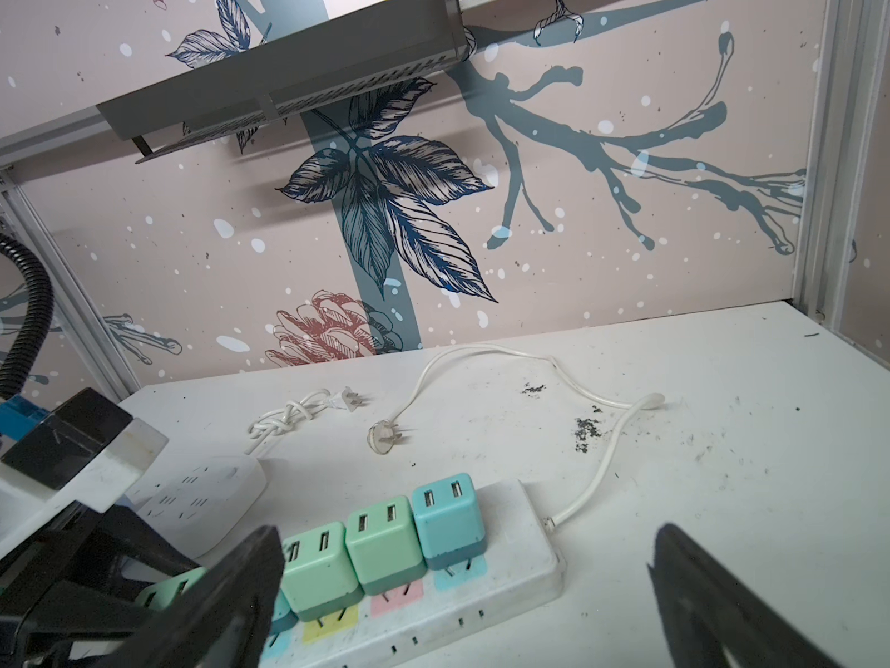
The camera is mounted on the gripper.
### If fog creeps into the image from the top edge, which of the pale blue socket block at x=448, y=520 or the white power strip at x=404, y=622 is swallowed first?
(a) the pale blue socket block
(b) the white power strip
(a)

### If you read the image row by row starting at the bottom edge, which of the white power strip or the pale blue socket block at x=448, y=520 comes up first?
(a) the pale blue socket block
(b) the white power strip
(b)

